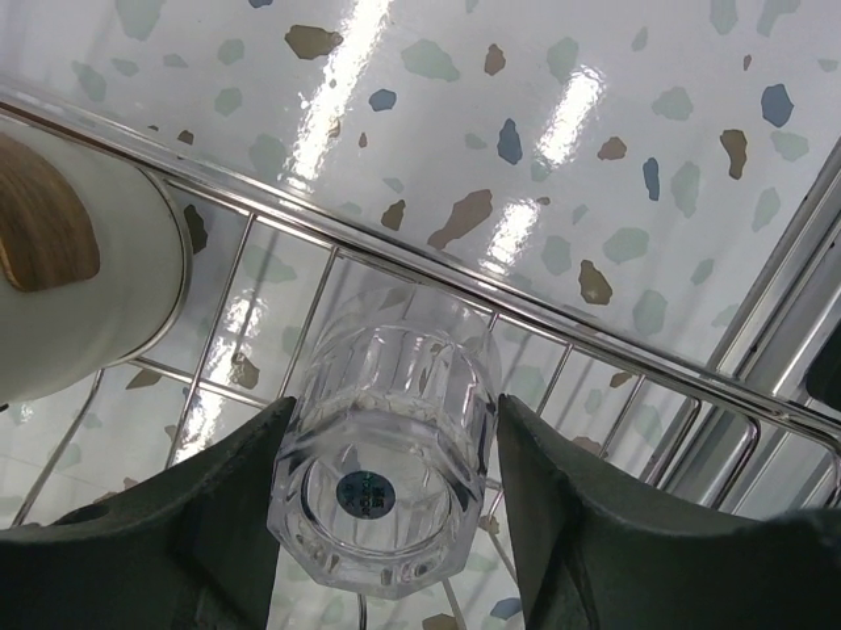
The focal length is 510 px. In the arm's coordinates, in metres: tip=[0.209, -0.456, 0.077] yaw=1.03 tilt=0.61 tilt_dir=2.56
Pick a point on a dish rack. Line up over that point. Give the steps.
Dish rack: pixel (576, 334)
Going straight down, the gripper lands at: (400, 403)
Gap right in the image ≈ 0.072 m
Gap up in the image ≈ 0.003 m
Image right, in the arm's axes = (cos(yaw), sin(yaw)) = (cos(1.03), sin(1.03)) = (0.515, 0.857)
Image up, in the arm's axes = (-sin(yaw), cos(yaw)) = (-0.857, 0.515)
Move = gap right · image right + gap up · image up = 0.072 · (0.515, 0.857) + 0.003 · (-0.857, 0.515) = (0.035, 0.063) m
Target = tip + move = (0.209, -0.456) + (0.035, 0.063) = (0.244, -0.393) m
Distance to move = √(0.035² + 0.063²) = 0.072 m
Already lined up (within 0.02 m)? 0.072 ≥ 0.02, so no
